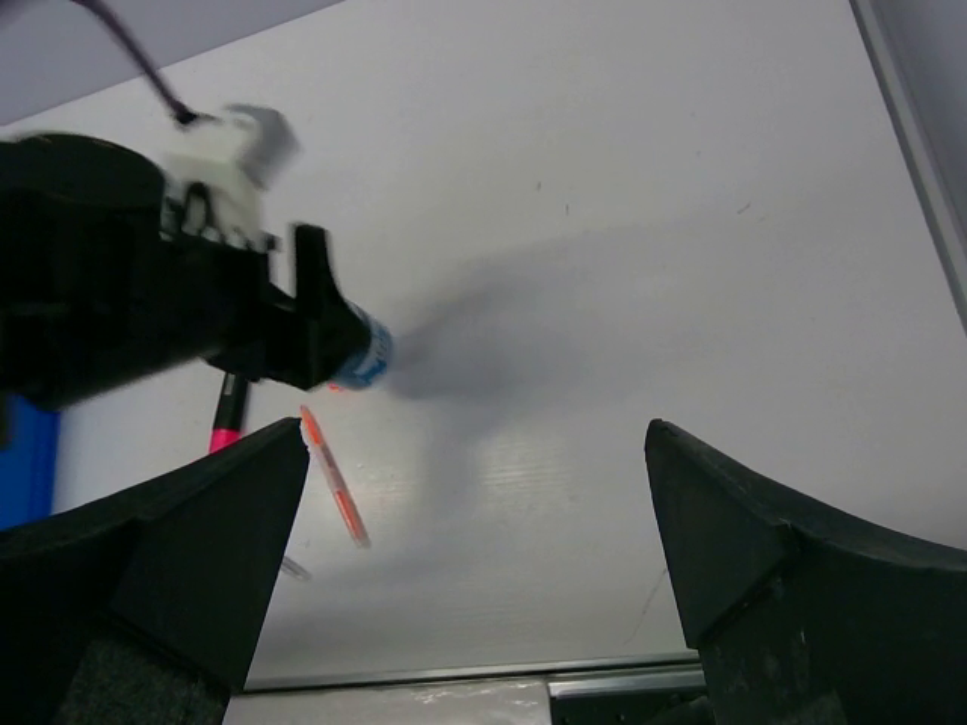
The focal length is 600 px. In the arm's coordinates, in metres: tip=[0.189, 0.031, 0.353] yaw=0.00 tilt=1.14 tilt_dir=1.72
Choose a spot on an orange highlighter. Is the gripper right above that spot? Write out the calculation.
Orange highlighter: pixel (337, 484)
Spot straight below the gripper: (618, 485)
Offset right in the picture: about -0.245 m
Offset up in the picture: about 0.002 m
Picture right, in the arm's axes = (cos(yaw), sin(yaw)) = (cos(0.00), sin(0.00)) = (1.000, 0.000)
Picture up, in the arm's axes = (-sin(yaw), cos(yaw)) = (0.000, 1.000)
Move = offset right * picture right + offset up * picture up = -0.245 * (1.000, 0.000) + 0.002 * (0.000, 1.000) = (-0.245, 0.002) m
New position = tip + move = (0.189, 0.031) + (-0.245, 0.002) = (-0.056, 0.033) m
Length of the move = sqrt((-0.245)^2 + 0.002^2) = 0.245 m
Lined up (within 0.02 m)? 0.245 >= 0.02, so no
